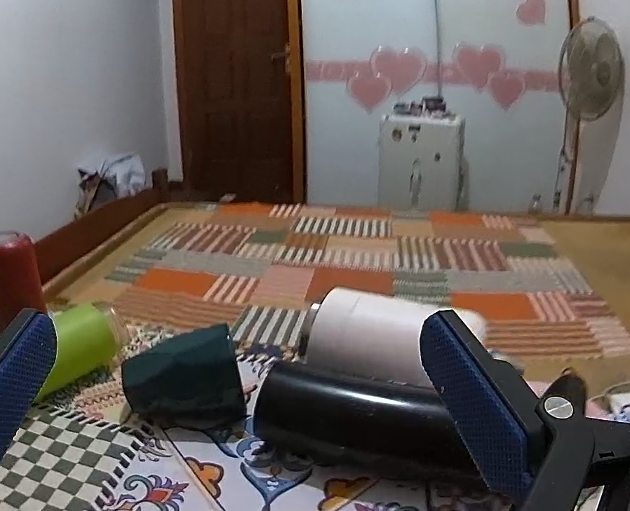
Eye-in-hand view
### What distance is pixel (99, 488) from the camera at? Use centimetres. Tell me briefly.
Around 24 centimeters.

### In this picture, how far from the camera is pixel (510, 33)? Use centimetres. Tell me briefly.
Maybe 184 centimeters.

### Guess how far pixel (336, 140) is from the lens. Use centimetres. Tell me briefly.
About 218 centimeters from the camera.

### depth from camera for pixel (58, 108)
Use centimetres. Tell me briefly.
The camera is 164 centimeters from pixel (58, 108).

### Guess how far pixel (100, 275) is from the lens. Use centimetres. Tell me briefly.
I'd estimate 96 centimeters.

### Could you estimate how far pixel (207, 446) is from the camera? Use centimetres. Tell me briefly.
Depth: 29 centimeters.

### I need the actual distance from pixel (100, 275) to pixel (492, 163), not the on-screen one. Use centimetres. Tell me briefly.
It comes to 193 centimeters.

